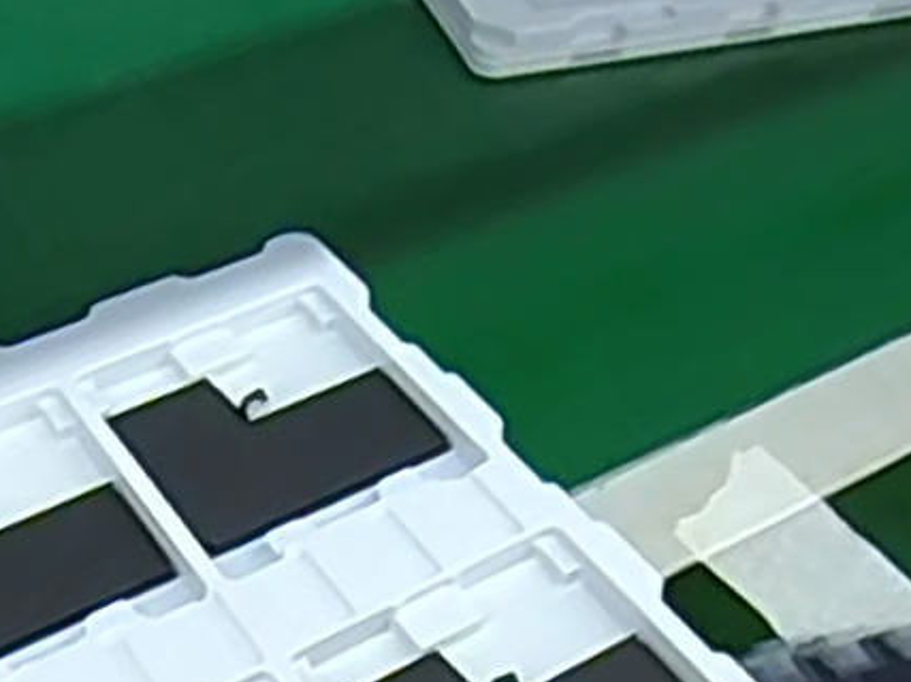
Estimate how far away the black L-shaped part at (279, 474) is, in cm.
48.3
